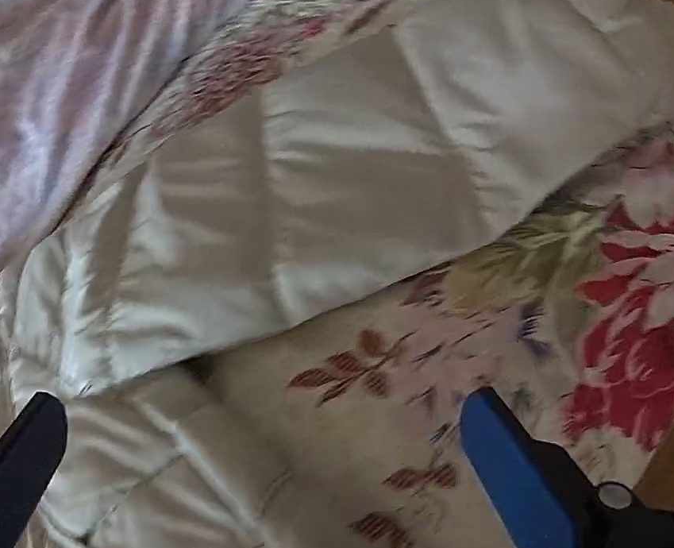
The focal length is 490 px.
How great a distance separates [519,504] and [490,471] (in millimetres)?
15

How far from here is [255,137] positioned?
20.4 cm

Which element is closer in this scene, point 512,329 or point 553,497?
point 553,497

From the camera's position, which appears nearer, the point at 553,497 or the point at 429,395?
the point at 553,497

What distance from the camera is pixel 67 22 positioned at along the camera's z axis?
36.7cm

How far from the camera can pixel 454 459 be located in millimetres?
150

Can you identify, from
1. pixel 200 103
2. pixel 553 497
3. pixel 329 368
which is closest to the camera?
pixel 553 497

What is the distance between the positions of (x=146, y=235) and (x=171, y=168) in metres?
0.04

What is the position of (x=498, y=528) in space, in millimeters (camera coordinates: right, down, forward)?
(53, 78, 132)

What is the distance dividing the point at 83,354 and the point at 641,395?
0.21 meters

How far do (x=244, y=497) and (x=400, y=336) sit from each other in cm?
8.1

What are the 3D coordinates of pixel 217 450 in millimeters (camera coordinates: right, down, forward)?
(-41, 63, 162)

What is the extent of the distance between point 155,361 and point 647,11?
0.28 metres

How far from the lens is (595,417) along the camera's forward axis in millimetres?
132

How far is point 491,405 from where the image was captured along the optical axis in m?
0.10

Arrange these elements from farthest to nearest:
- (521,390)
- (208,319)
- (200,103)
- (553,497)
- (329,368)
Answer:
1. (200,103)
2. (329,368)
3. (208,319)
4. (521,390)
5. (553,497)

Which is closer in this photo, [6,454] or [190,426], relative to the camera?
[6,454]

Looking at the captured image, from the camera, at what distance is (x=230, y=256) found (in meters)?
0.18

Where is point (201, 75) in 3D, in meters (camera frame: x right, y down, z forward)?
(-0.116, -0.175, 0.394)

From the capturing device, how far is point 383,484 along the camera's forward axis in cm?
15.8

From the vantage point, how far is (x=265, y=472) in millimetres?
159

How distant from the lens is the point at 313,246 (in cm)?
17.0

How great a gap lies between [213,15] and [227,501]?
44.2 centimetres
